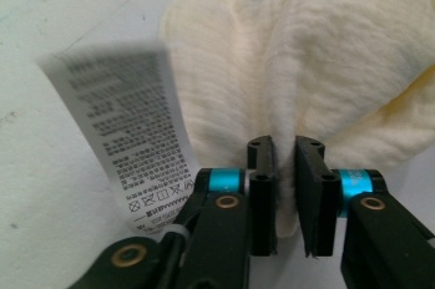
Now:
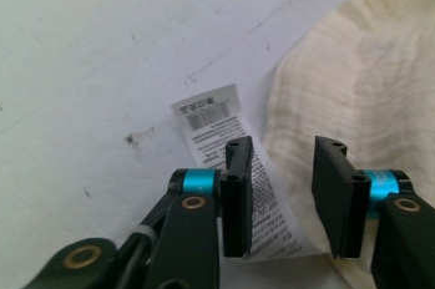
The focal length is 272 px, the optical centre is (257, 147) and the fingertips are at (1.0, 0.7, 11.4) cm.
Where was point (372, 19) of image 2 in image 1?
out of view
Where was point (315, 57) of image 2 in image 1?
[200, 10]
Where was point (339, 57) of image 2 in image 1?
[223, 12]
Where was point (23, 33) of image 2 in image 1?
out of view
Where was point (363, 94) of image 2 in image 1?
[248, 51]
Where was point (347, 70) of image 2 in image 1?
[230, 25]
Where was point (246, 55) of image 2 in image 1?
[119, 27]
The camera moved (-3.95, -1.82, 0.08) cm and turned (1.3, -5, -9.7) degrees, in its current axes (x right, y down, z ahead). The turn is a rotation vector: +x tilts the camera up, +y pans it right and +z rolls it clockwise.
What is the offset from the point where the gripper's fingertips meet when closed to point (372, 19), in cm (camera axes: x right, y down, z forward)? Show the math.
In image 1: out of view, so can't triangulate
Depth by eye ≈ 15.7 cm
Right of the camera = (x - centre x) × depth / focal length = (372 - 257) × 15.7 / 272 = 6.6 cm
Down from the camera = (y - centre y) × depth / focal length = (19 - 147) × 15.7 / 272 = -7.4 cm
From the fingertips = (right, down, depth) - fingertips = (6.6, -7.4, 15.7) - (1.0, 0.7, 11.4) = (5.6, -8.1, 4.3) cm
Between the fingers? no
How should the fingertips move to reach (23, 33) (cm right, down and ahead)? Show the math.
In image 1: out of view, so can't triangulate
Depth by eye ≈ 13.0 cm
Right of the camera = (x - centre x) × depth / focal length = (23 - 257) × 13.0 / 272 = -11.2 cm
Down from the camera = (y - centre y) × depth / focal length = (33 - 147) × 13.0 / 272 = -5.4 cm
From the fingertips = (right, down, depth) - fingertips = (-11.2, -5.4, 13.0) - (1.0, 0.7, 11.4) = (-12.2, -6.1, 1.6) cm
Between the fingers? no
